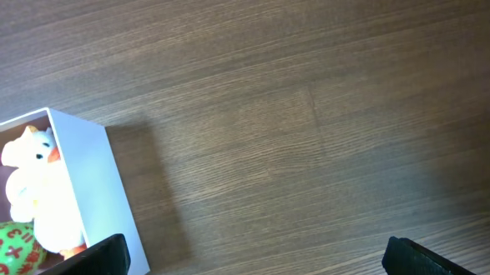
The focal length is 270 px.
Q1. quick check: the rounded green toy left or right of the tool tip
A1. Looks like left.

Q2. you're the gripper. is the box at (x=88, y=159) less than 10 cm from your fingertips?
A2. no

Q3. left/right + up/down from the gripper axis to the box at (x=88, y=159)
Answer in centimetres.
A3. The gripper should go 18.8 cm left and 5.7 cm down.

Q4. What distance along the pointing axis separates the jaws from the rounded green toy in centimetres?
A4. 13.6 cm.

